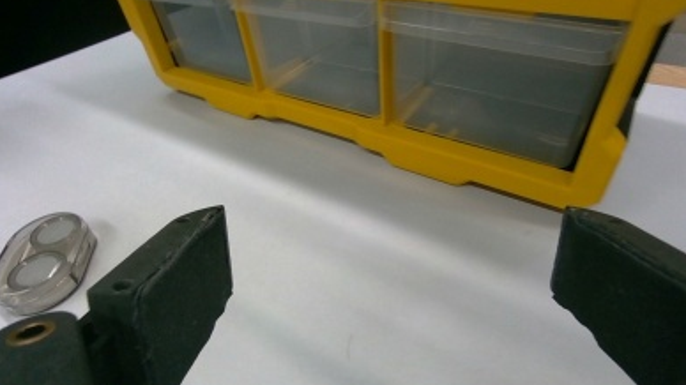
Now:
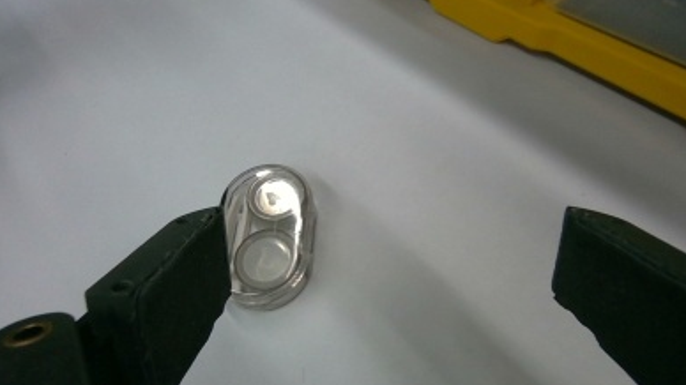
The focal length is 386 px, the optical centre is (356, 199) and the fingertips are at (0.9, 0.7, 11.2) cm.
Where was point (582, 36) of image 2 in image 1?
[288, 103]
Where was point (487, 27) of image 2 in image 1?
[240, 110]
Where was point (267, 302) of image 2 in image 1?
[37, 299]
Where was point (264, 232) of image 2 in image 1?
[40, 254]
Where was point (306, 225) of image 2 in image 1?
[79, 245]
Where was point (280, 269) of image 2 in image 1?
[47, 275]
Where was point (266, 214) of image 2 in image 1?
[43, 242]
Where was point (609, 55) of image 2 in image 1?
[304, 111]
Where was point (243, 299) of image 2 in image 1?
[7, 298]
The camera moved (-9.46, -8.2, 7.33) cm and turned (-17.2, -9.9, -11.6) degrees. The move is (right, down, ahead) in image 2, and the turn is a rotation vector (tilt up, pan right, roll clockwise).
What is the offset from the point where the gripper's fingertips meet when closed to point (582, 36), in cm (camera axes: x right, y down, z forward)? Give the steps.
Match in image 1: (288, 103)
Lens distortion: small
Corrected for the turn = (288, 103) rotated by (17.2, 9.9, 11.6) degrees = (387, -39)
Parallax in x = 387 − 582 = -195 px
Pixels from centre = 387 − 356 = 31 px
Depth = (focal length × move right − pixels from centre × move ahead) / parallax = (386 × (-9.46) − 31 × 7.33) / (-195) = (-3651.56 − 227.23) / (-195) = -3878.79 / (-195) = 19.9 cm
Right of the camera ≈ 11.8 cm
Down from the camera ≈ -8.5 cm
From the fingertips = (right, down, depth) − fingertips = (11.8, -8.5, 19.9) − (0.9, 0.7, 11.2) = (10.9, -9.2, 8.7) cm
If I closed now, would that point be between the fingertips? no
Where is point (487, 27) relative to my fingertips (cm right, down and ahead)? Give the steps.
Match in image 1: (240, 110)
Lens distortion: small
Corrected for the turn = (240, 110) rotated by (17.2, 9.9, 11.6) degrees = (334, -37)
Parallax in x = 334 − 487 = -153 px
Pixels from centre = 334 − 356 = -22 px
Depth = (focal length × move right − pixels from centre × move ahead) / parallax = (386 × (-9.46) − (-22) × 7.33) / (-153) = (-3651.56 − (-161.26)) / (-153) = -3490.3 / (-153) = 22.8 cm
Right of the camera ≈ 7.8 cm
Down from the camera ≈ -10.3 cm
From the fingertips = (right, down, depth) − fingertips = (7.8, -10.3, 22.8) − (0.9, 0.7, 11.2) = (6.9, -11.0, 11.6) cm
If I closed now, would that point be between the fingertips? no
